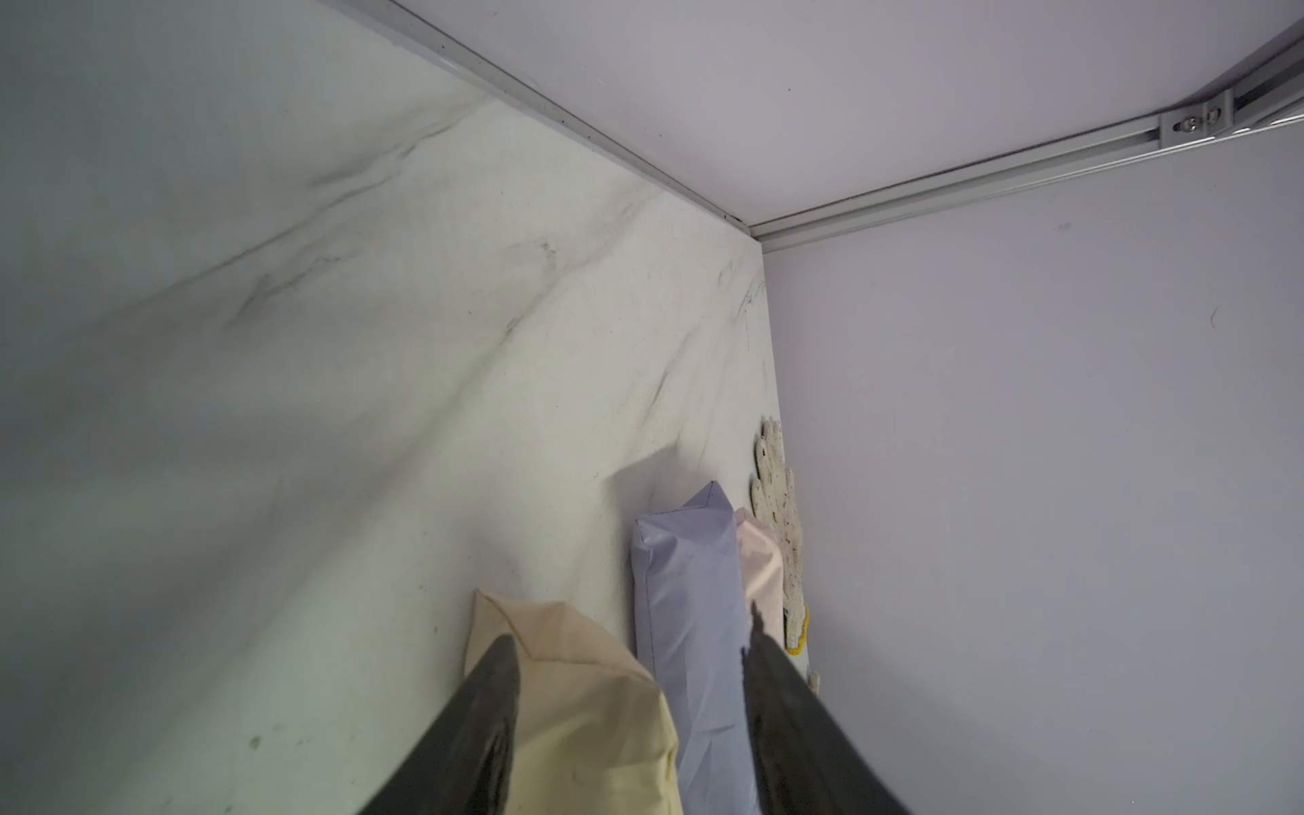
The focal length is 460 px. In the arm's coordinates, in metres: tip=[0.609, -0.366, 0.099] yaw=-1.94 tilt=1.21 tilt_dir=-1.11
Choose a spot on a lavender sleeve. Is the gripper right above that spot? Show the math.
Lavender sleeve: at (687, 585)
Where the gripper would land: (429, 633)
Error right in the picture ≈ 0.108 m
Error up in the picture ≈ 0.006 m
Picture right, in the arm's axes = (cos(yaw), sin(yaw)) = (cos(-1.94), sin(-1.94)) = (-0.361, -0.933)
Picture up, in the arm's axes = (-sin(yaw), cos(yaw)) = (0.933, -0.361)
Move = error right × picture right + error up × picture up = 0.108 × (-0.361, -0.933) + 0.006 × (0.933, -0.361) = (-0.033, -0.103) m
Target = tip + move = (0.609, -0.366) + (-0.033, -0.103) = (0.576, -0.469) m
Distance to move = √((-0.033)² + (-0.103)²) = 0.108 m
Lined up (within 0.02 m)? 0.108 ≥ 0.02, so no
